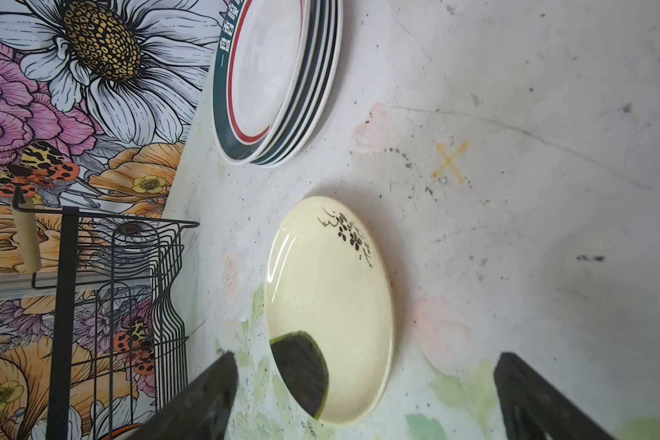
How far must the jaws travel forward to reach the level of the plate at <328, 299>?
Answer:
3.9 in
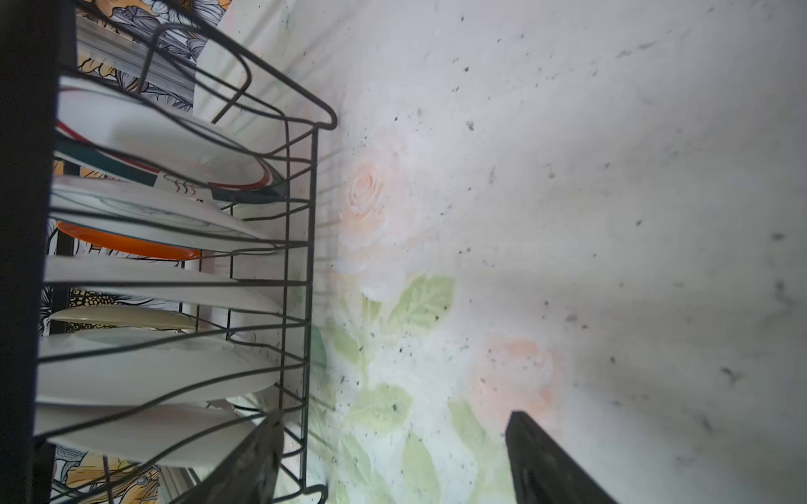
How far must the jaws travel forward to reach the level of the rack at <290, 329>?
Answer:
5.9 in
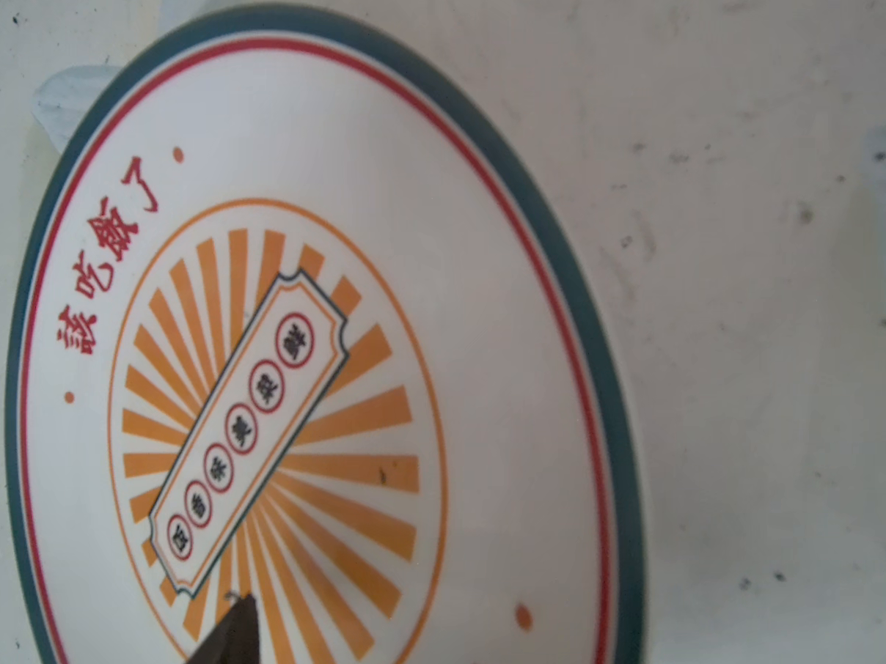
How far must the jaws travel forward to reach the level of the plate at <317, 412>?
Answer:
1.1 in
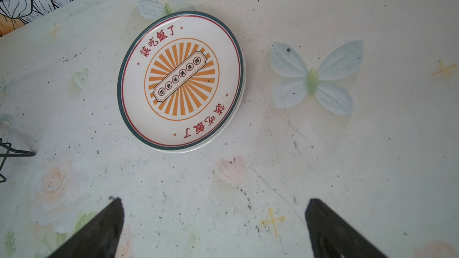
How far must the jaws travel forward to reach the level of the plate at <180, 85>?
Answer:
7.1 in
